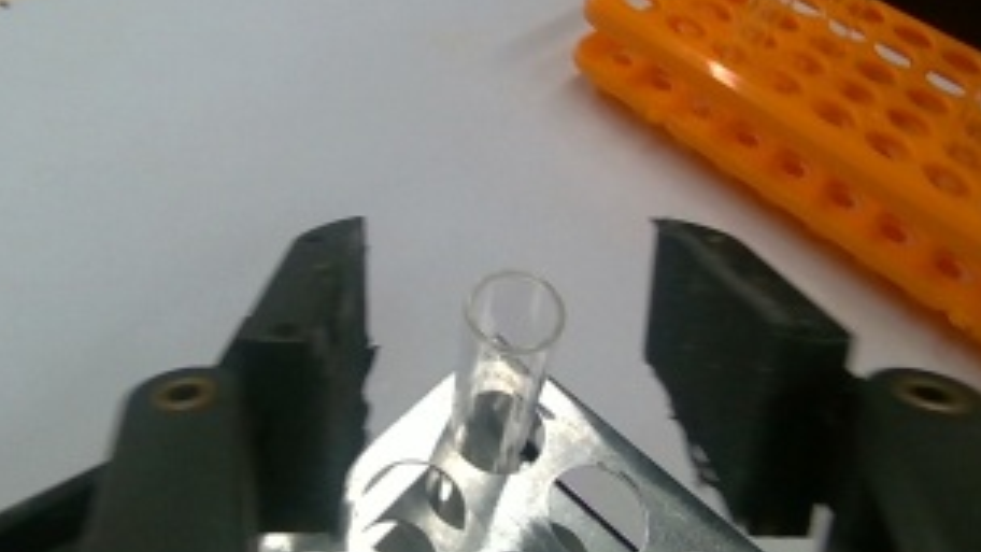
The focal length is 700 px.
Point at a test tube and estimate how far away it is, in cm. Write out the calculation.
Location: (511, 317)
Edges: (464, 360), (545, 382)
Span in the image = √((545 - 464)² + (382 - 360)²) = 84 px
Actual span ≈ 1.4 cm
Depth = focal length · actual span / span in the image = 700 · 1.4 / 84 = 11.7 cm
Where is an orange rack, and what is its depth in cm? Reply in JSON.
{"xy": [824, 117], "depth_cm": 27.1}
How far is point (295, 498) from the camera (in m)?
0.08
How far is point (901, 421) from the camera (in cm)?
6.9
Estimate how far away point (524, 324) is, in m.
0.11
